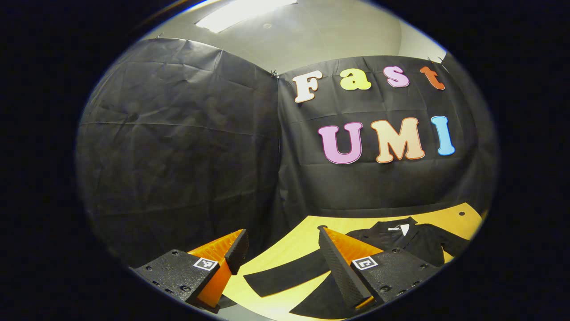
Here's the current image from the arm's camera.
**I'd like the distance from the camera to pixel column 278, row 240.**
It's about 92.0 cm away.

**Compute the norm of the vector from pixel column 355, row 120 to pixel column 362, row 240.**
It comes to 77.3 cm.

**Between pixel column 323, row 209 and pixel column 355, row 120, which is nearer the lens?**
Pixel column 355, row 120 is nearer the lens.

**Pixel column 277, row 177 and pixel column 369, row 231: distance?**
Close to 73.6 cm.

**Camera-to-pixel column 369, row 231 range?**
Approximately 45.3 cm.

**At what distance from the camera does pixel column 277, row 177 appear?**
I'd say 102.2 cm.

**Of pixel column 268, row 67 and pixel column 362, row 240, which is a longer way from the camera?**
Looks like pixel column 268, row 67.

